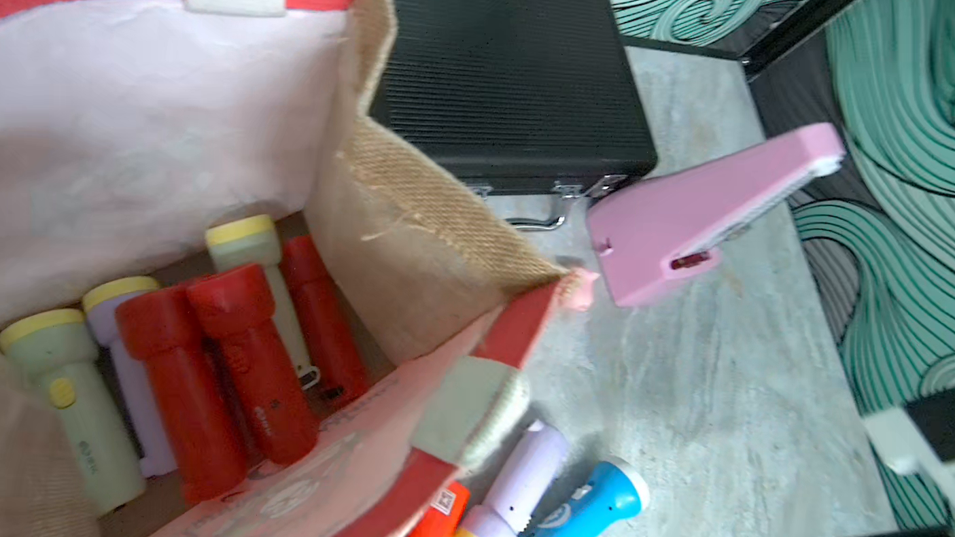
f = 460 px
Pick the nearer of the bag at (71, 84) and the red flashlight at (157, 319).

Pretty sure it's the bag.

Let me know the length of the red flashlight at (157, 319).

Around 119 mm, longest side.

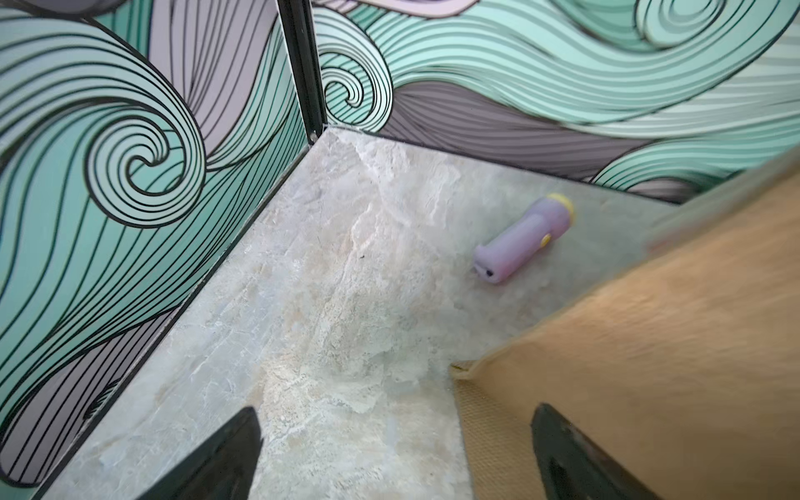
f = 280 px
Let me know the length of the lilac flashlight at (546, 221).

Around 127 mm, longest side.

